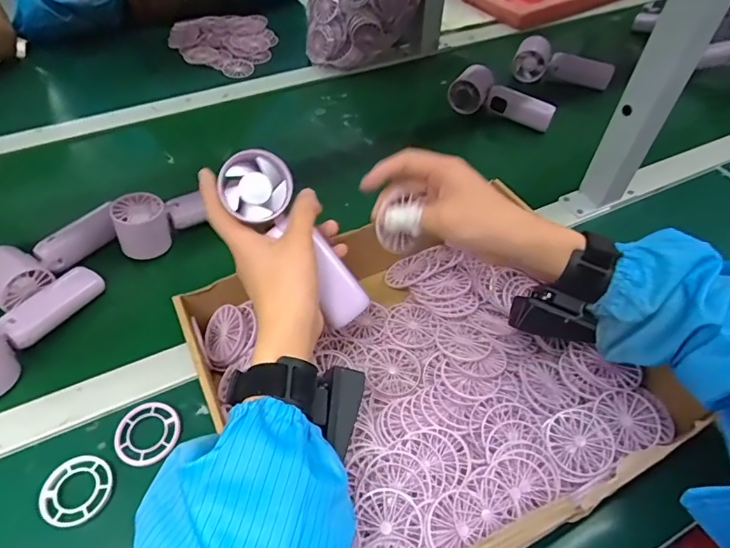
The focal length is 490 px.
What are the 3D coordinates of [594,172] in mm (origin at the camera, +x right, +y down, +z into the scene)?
(280, -124, 598)

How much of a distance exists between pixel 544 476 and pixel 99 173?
1016mm

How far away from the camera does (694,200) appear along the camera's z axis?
0.652 m

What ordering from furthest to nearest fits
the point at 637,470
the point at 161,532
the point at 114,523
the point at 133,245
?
the point at 133,245
the point at 114,523
the point at 637,470
the point at 161,532

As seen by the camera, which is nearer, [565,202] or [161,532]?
[161,532]

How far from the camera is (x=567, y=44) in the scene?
1010 millimetres

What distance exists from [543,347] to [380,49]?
1.930 ft

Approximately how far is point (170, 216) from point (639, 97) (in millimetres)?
534

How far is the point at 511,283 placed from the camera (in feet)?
1.612

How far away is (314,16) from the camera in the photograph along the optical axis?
796 millimetres

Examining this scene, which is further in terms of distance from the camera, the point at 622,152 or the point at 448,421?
the point at 622,152

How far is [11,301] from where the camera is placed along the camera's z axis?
48.0 cm

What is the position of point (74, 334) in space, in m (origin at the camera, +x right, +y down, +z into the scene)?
(-0.303, 0.063, 0.509)

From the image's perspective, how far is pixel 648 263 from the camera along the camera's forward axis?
14.07 inches

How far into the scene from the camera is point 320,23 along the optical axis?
30.87 inches

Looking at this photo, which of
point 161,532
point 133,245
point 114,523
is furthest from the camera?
point 133,245

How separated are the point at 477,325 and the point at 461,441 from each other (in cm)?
12.5

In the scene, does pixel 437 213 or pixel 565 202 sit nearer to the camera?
pixel 437 213

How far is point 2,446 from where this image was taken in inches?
16.28

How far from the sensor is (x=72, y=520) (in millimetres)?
375

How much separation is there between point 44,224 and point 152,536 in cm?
100.3

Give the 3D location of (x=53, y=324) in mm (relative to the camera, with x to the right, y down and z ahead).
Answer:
(-304, 50, 477)

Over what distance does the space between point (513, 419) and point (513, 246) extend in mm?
141
